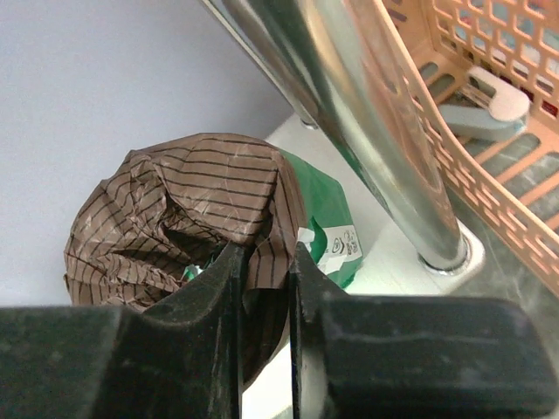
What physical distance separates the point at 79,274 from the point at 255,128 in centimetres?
23.8

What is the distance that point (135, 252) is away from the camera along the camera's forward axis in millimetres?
143

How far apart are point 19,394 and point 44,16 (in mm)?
278

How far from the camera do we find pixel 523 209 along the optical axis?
17.9 cm

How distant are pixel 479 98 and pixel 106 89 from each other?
300 mm

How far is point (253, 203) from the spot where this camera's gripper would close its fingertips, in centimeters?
2.9

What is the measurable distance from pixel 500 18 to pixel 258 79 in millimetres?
192

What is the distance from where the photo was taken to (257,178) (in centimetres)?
13.2

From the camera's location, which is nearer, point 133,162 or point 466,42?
point 133,162

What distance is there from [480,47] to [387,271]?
193 millimetres

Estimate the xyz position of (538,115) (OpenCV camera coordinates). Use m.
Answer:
(0.191, -0.069, 0.257)

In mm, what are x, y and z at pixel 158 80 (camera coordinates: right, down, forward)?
(-106, -105, 283)

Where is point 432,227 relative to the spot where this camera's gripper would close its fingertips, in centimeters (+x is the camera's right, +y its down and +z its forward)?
(6.8, -0.8, 0.2)

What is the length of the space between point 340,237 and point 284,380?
0.12 m

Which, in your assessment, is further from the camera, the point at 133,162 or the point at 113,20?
the point at 113,20

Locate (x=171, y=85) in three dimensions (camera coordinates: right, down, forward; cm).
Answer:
(-9.7, -10.3, 29.1)

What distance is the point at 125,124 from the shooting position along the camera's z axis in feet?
0.97

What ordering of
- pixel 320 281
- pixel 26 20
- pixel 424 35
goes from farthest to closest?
pixel 424 35, pixel 26 20, pixel 320 281

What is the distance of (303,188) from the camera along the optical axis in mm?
154

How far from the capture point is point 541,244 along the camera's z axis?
7.52 inches

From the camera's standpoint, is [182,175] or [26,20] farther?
[26,20]

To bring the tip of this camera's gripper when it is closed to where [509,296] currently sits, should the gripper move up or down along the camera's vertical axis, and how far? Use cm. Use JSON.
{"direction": "down", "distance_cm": 4.6}

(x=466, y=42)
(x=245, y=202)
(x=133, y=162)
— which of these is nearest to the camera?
(x=245, y=202)

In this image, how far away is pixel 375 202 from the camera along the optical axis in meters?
0.24

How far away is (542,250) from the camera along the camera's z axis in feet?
0.64

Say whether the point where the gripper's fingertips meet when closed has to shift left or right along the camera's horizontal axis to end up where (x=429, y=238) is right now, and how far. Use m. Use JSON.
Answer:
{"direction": "right", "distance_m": 0.070}

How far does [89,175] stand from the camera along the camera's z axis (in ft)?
1.03
